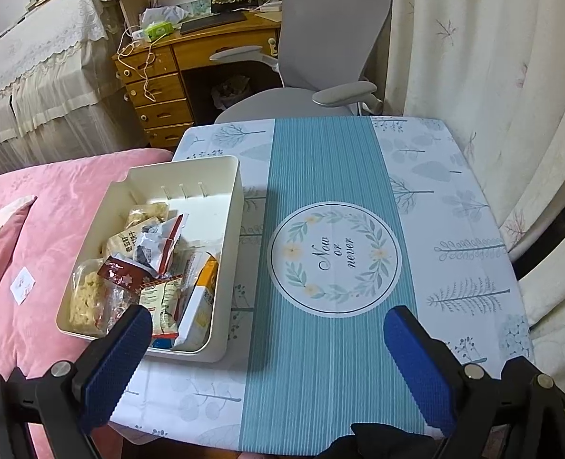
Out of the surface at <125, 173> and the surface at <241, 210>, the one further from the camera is the surface at <125, 173>.
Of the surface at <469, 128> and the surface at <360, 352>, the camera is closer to the surface at <360, 352>.
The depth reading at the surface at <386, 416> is 29.1 cm.
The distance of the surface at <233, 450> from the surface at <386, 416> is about 19.2 cm.
